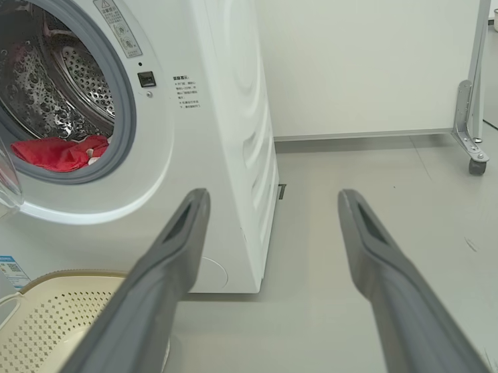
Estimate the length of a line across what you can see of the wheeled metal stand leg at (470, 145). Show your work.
Real size: about 24.2 cm
Opposite edges: (458, 91), (477, 175)
Size in pixels = sqrt((477 - 458)^2 + (175 - 91)^2) = 86 px
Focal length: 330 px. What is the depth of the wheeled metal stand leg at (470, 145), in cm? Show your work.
Distance from the camera = focal length * real size / size in pixels = 330 * 24.2 / 86 = 92.9 cm
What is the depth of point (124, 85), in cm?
43.8
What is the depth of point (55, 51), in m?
0.70
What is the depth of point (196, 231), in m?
0.09
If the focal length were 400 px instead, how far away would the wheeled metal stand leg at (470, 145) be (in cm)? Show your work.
Distance from the camera = focal length * real size / size in pixels = 400 * 24.2 / 86 = 112.6 cm
